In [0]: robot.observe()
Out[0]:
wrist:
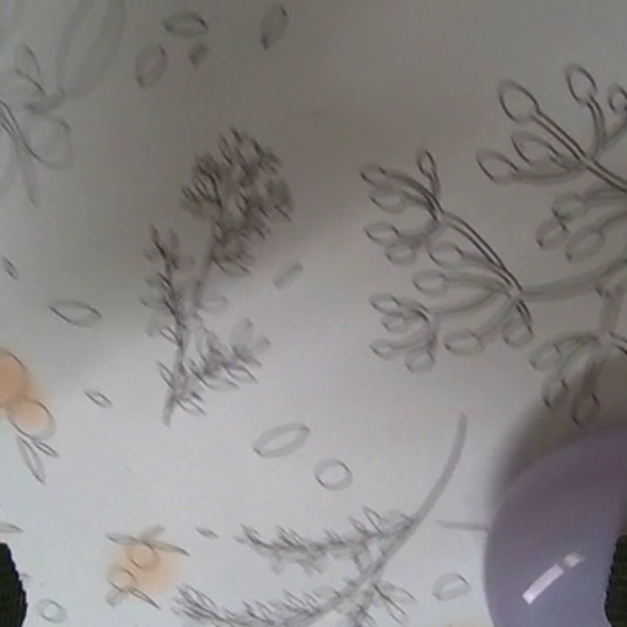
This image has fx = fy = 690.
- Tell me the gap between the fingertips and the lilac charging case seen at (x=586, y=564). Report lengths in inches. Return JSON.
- {"value_in": 1.6}
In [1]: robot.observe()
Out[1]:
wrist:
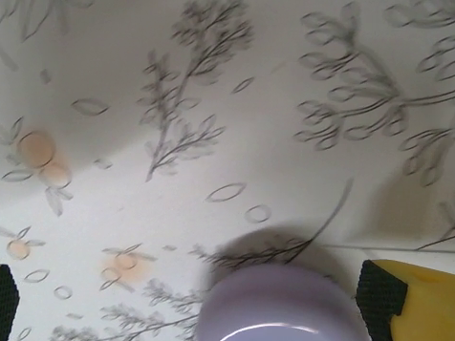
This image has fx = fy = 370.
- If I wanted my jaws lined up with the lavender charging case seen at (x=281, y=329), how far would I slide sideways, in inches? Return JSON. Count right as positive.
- {"right_in": 1.0}
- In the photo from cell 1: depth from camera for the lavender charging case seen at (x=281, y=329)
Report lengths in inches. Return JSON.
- {"value_in": 4.0}
